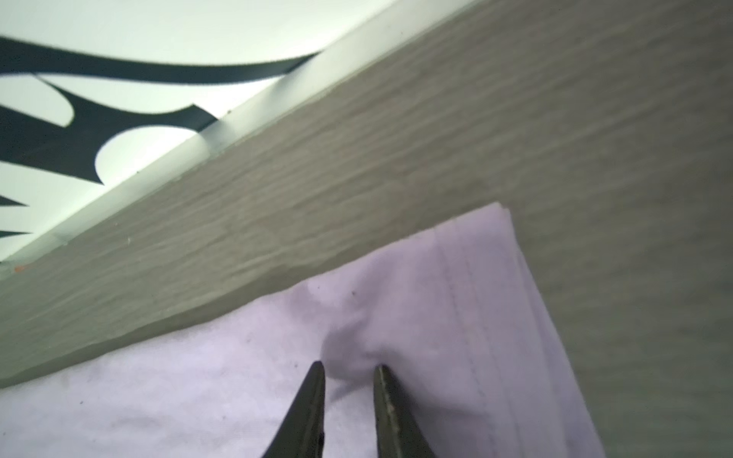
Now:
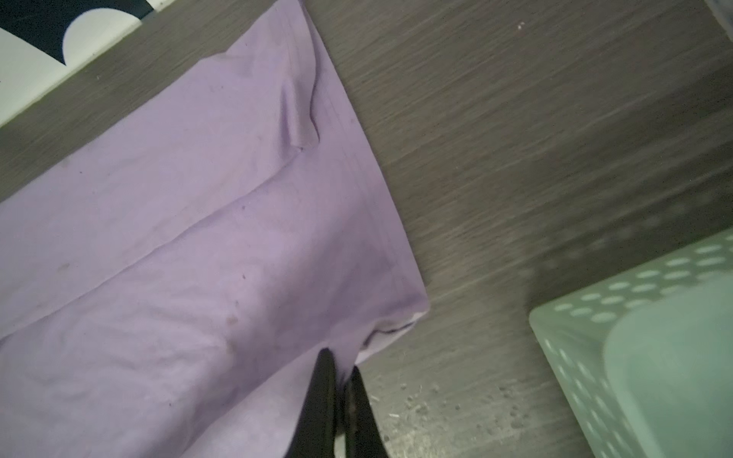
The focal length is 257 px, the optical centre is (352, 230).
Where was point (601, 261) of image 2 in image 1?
out of view
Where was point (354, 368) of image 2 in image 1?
on the gripper
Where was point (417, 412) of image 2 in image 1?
out of view
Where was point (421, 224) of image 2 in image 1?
out of view
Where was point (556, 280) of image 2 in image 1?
out of view
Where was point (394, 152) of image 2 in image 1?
out of view
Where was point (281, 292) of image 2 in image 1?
out of view
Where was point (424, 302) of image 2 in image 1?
out of view
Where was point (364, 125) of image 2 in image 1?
out of view
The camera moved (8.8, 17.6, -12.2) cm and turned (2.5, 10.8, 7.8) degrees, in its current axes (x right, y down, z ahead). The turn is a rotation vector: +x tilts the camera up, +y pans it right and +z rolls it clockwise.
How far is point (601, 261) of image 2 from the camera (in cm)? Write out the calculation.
Same point in image 1: out of view, so can't triangulate
Depth ~ 15.9 cm
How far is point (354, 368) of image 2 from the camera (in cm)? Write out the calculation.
Same point in image 1: it moves with the camera, so can't triangulate
Depth ~ 8.9 cm
